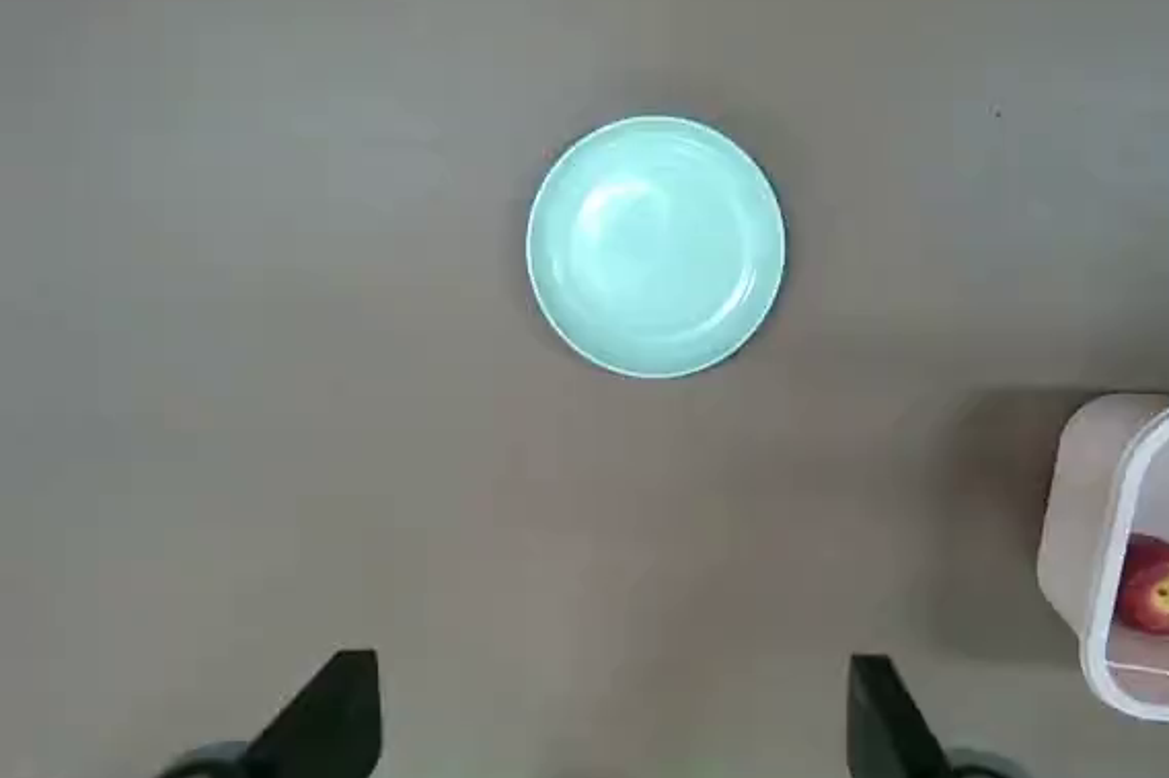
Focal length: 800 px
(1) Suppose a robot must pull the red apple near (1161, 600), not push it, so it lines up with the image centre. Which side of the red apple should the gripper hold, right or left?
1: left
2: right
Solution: 1: left
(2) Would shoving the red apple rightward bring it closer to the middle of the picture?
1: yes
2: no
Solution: 2: no
